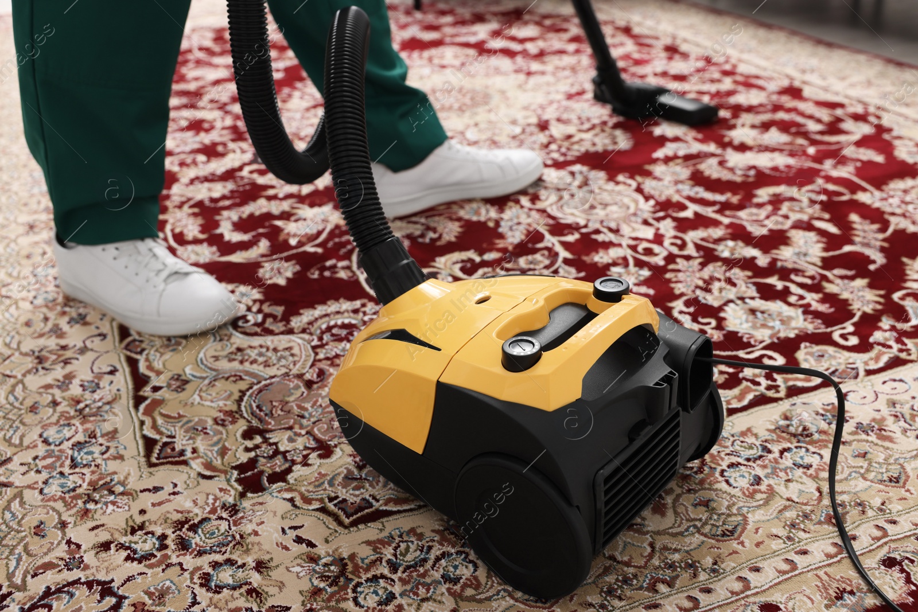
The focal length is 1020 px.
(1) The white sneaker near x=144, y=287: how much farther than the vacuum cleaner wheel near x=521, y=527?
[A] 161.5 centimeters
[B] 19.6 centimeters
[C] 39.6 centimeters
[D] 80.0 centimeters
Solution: [C] 39.6 centimeters
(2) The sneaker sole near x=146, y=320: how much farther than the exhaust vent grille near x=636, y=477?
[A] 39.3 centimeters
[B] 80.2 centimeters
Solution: [A] 39.3 centimeters
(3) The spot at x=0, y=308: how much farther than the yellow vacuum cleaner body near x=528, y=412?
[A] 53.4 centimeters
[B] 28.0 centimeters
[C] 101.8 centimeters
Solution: [A] 53.4 centimeters
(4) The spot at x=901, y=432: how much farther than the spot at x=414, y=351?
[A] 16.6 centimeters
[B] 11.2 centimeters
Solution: [A] 16.6 centimeters
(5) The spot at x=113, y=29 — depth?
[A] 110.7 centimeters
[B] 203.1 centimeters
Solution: [A] 110.7 centimeters
